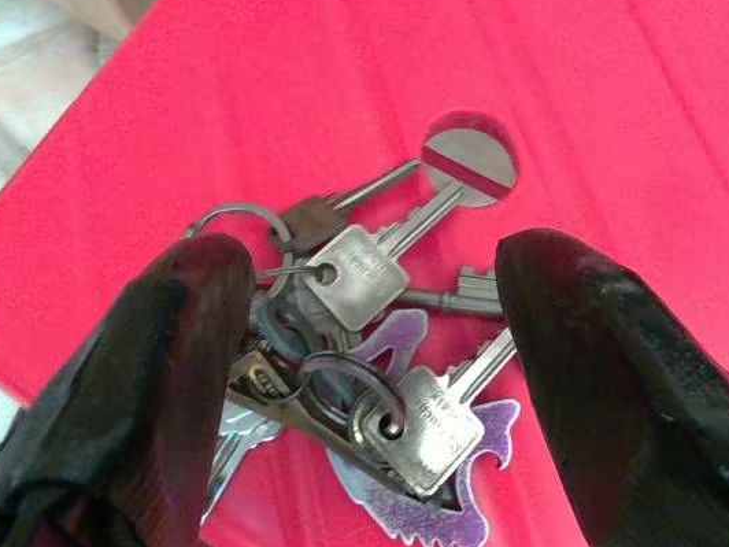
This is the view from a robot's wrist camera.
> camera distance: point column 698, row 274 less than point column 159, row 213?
yes
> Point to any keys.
column 363, row 347
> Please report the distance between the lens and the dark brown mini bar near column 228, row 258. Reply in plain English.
The camera can't see the dark brown mini bar from here.
